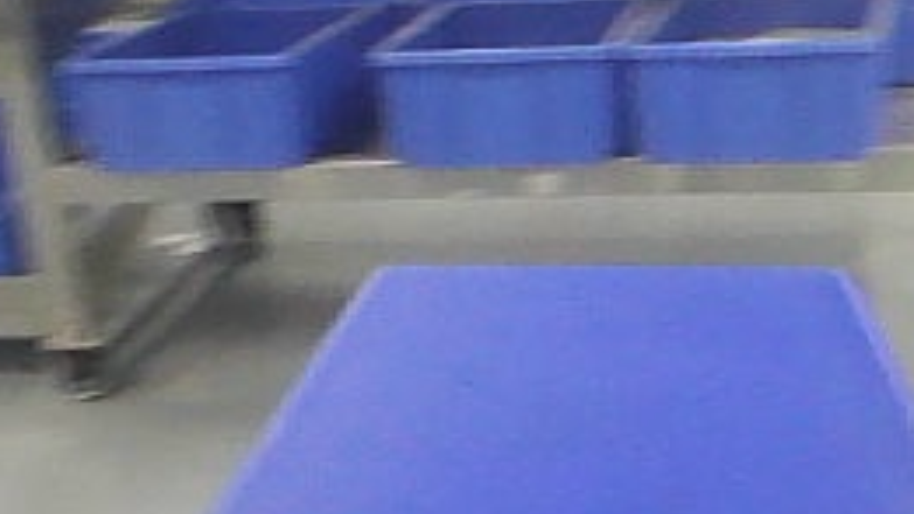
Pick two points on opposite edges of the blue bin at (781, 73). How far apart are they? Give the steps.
True size ≈ 33.5 cm
Opposite edges: (632, 73), (884, 73)
Apparent size = 884 − 632 = 252 px
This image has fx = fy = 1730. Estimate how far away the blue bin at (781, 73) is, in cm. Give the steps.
Depth = focal length × true size / apparent size = 1730 × 33.5 / 252 = 230.0 cm
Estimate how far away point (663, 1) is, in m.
2.710
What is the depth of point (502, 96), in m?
2.381
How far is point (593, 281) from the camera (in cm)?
16.3
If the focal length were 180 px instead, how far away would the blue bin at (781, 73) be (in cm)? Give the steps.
Depth = focal length × true size / apparent size = 180 × 33.5 / 252 = 23.9 cm
